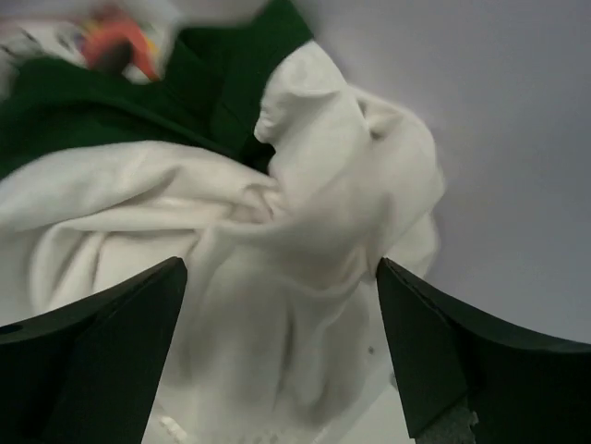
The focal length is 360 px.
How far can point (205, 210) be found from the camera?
181mm

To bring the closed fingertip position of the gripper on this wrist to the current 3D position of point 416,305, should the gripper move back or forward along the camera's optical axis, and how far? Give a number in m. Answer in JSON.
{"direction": "back", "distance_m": 0.045}

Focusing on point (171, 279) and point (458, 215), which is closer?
point (171, 279)

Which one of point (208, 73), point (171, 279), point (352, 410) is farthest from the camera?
point (352, 410)

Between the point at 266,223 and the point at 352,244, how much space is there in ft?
0.142

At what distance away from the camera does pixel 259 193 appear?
7.12 inches

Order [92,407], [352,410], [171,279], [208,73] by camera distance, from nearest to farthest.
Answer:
[92,407] < [171,279] < [208,73] < [352,410]

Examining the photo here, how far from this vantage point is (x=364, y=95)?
172mm

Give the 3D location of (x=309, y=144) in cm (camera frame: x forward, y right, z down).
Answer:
(17.3, 0.7, -4.0)

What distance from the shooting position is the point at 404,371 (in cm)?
11.4

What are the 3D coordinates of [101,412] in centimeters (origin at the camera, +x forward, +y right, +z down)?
(8.7, -4.7, 4.5)

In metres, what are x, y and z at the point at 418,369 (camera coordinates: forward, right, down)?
(0.102, 0.035, 0.040)

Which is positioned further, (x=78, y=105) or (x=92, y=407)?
(x=78, y=105)

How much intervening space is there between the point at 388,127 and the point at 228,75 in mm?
77

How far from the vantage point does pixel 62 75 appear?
17.6 cm

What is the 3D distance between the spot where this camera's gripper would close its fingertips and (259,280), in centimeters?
3.3

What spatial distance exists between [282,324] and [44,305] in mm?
114

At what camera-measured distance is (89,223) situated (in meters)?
0.169

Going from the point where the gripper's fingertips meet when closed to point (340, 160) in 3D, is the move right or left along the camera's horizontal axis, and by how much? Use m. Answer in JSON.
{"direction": "right", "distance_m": 0.028}

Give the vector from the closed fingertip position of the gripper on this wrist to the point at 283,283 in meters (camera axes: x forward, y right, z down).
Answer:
(0.029, 0.000, 0.011)

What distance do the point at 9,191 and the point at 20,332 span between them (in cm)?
12.0

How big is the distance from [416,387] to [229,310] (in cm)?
10.2

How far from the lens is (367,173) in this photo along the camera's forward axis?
17.2cm

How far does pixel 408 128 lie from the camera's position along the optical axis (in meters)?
0.166

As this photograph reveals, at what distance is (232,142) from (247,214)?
3.6cm

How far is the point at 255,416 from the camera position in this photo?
0.183m

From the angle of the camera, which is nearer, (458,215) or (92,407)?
(92,407)
